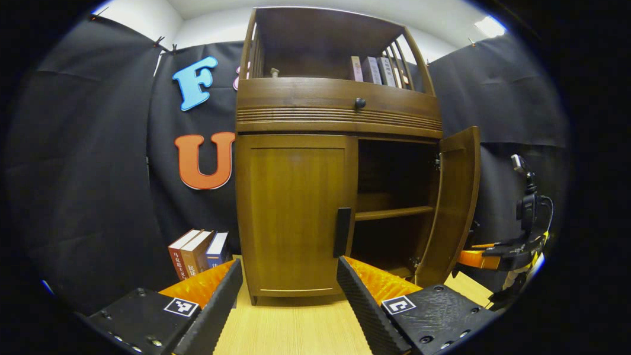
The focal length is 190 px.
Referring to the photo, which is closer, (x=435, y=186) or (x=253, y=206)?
(x=253, y=206)

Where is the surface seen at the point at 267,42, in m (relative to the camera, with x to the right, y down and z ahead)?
(-0.178, -0.646, 0.588)

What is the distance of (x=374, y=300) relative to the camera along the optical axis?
7.9 centimetres

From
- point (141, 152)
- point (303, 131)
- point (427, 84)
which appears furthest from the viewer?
point (141, 152)

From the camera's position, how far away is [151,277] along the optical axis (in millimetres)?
528

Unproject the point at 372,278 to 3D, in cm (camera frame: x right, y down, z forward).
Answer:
(4.1, 7.6, 10.8)

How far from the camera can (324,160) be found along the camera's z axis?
0.407m

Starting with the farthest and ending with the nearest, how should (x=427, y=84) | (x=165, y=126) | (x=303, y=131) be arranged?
(x=165, y=126) → (x=427, y=84) → (x=303, y=131)

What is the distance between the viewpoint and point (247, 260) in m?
0.414

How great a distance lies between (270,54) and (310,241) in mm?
865

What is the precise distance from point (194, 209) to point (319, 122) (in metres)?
0.762

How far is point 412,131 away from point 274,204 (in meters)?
0.396

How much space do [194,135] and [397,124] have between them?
32.62 inches

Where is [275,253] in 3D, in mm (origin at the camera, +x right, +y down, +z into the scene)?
(-94, 214, 423)

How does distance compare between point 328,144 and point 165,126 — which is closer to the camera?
point 328,144

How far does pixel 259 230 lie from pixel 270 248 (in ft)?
0.198

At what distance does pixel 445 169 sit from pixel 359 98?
0.317 m

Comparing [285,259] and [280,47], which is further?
[280,47]

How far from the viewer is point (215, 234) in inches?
19.38

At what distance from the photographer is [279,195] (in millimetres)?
403

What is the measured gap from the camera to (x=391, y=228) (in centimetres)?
73.6

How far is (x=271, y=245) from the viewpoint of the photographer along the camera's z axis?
0.418m

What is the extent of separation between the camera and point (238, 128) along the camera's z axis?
36.1cm
